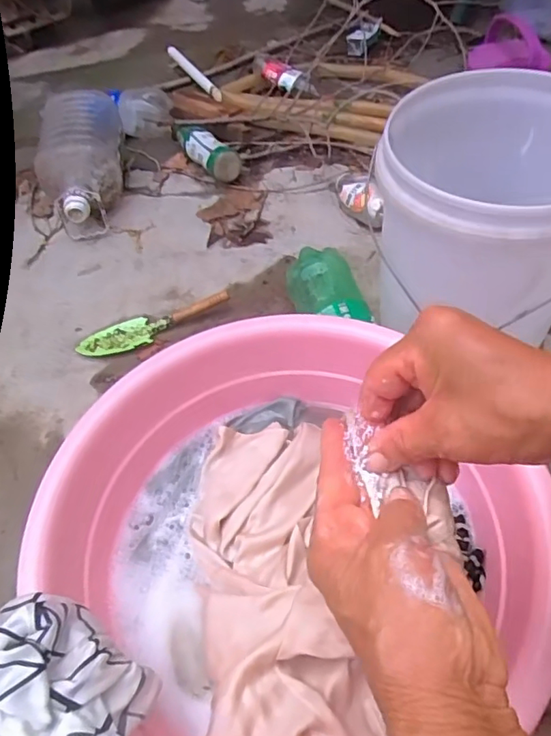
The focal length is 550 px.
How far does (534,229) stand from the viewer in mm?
550

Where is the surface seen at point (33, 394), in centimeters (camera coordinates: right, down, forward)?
(-38.0, 4.1, 85.4)

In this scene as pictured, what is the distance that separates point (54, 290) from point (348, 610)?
2.927 ft

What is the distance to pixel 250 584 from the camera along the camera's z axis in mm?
558

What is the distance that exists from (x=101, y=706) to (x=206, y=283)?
690 mm

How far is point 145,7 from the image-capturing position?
1.698 meters

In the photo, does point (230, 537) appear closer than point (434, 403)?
No

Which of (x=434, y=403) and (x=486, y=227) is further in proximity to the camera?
(x=486, y=227)

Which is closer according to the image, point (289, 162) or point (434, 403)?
point (434, 403)

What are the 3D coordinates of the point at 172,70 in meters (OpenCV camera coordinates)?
(-0.274, -0.792, 1.454)

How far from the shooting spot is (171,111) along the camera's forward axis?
1.254 m

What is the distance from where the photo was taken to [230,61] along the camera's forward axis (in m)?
1.436

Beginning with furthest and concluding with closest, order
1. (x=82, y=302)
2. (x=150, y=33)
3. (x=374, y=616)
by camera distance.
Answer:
(x=150, y=33) > (x=82, y=302) > (x=374, y=616)

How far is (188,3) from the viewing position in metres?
1.701

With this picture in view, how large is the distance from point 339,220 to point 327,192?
0.094 m

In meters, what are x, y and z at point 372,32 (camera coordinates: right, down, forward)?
(0.249, -0.857, 1.395)

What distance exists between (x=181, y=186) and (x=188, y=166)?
6.5 centimetres

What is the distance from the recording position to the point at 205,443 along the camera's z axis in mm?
689

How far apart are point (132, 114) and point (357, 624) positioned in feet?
4.050

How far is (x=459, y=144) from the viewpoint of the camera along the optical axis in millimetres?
743

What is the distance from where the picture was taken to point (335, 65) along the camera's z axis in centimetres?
134.6

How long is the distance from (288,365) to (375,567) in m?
0.444

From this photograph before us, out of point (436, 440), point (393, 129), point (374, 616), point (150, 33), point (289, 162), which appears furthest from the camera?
point (150, 33)
